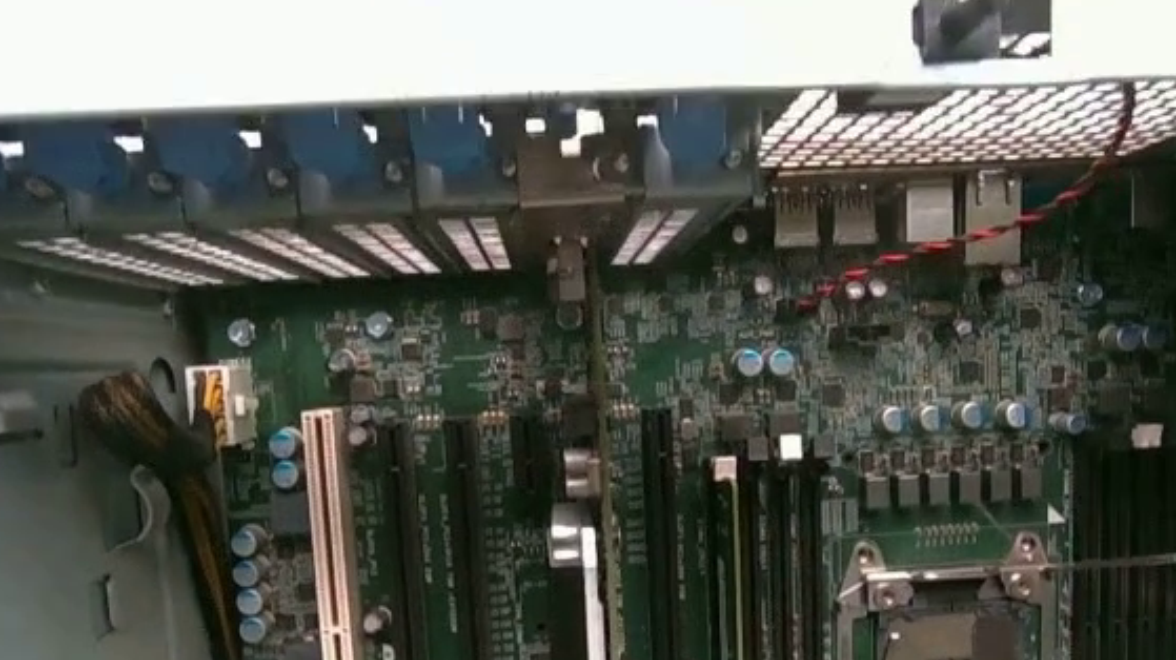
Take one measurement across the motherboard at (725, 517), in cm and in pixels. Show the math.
True size: about 27.4 cm
Edge pixels: (234, 563), (1072, 486)
Apparent size = sqrt((1072 - 234)^2 + (563 - 486)^2) = 842 px
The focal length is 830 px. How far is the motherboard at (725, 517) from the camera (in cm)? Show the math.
Distance from the camera = focal length * true size / apparent size = 830 * 27.4 / 842 = 27.0 cm
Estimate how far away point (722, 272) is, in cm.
26.1
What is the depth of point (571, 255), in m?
0.192
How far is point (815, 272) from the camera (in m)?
0.262
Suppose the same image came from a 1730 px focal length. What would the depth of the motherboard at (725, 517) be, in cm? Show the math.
Distance from the camera = focal length * true size / apparent size = 1730 * 27.4 / 842 = 56.3 cm
